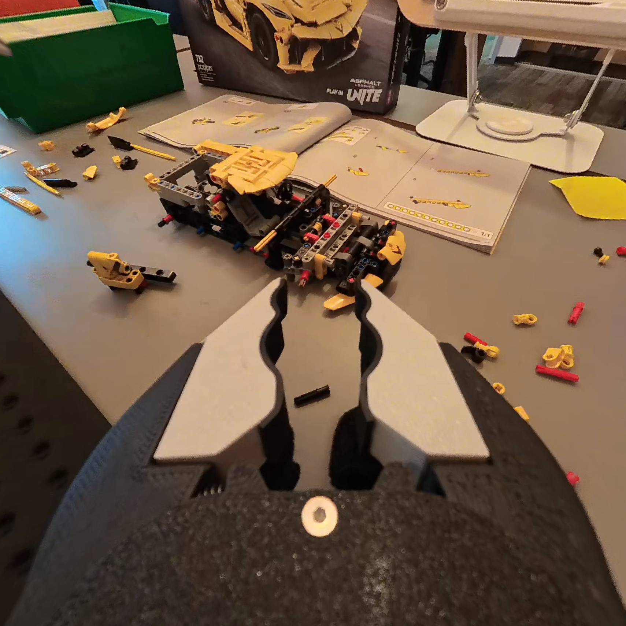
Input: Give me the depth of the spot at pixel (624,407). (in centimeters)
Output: 17.5
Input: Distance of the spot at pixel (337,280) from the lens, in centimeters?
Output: 25.4
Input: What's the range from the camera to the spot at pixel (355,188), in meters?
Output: 0.336
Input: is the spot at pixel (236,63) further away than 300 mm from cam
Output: Yes
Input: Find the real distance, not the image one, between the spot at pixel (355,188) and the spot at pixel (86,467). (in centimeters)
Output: 33.8
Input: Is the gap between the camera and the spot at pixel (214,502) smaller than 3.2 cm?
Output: No
